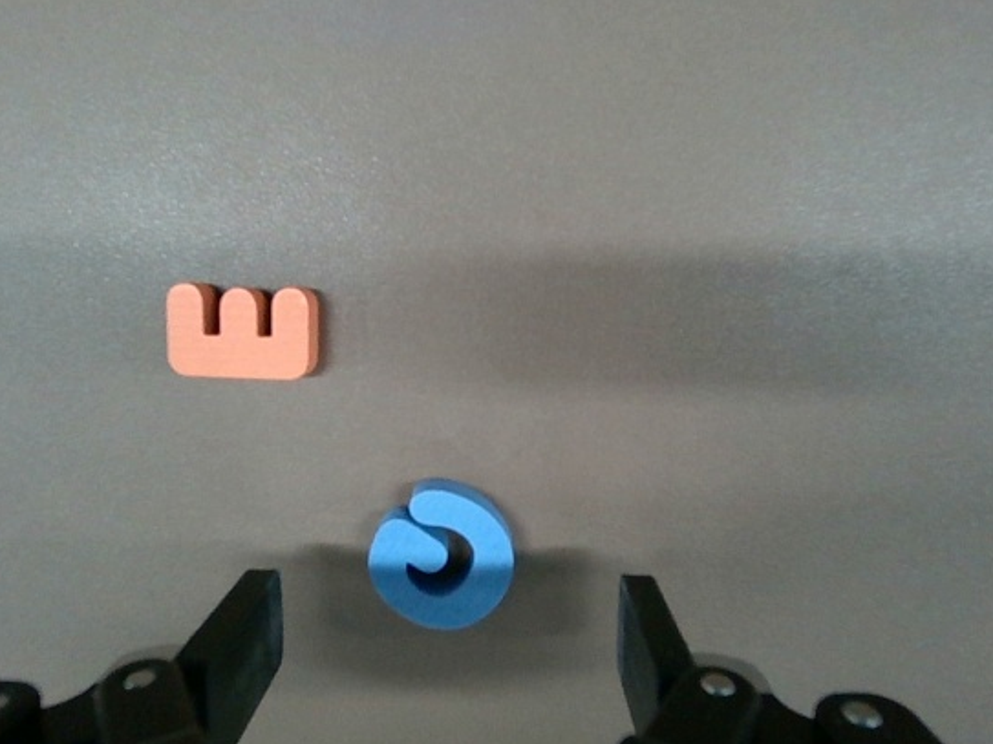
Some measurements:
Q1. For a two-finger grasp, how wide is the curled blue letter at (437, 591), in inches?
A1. 1.2

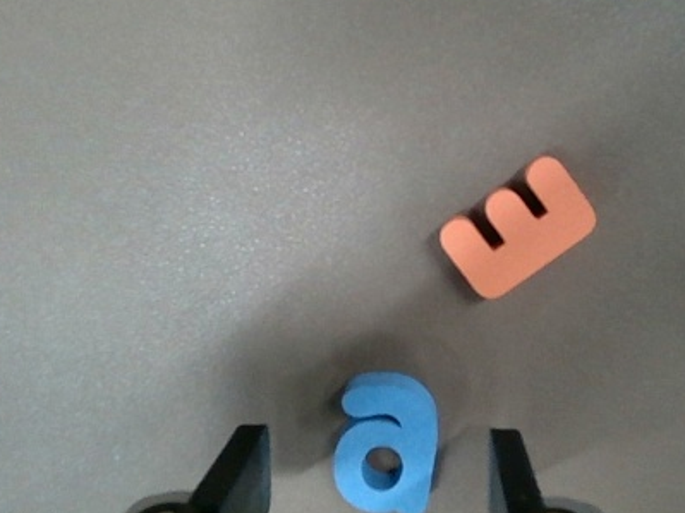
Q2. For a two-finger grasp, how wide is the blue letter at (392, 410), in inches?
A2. 0.9

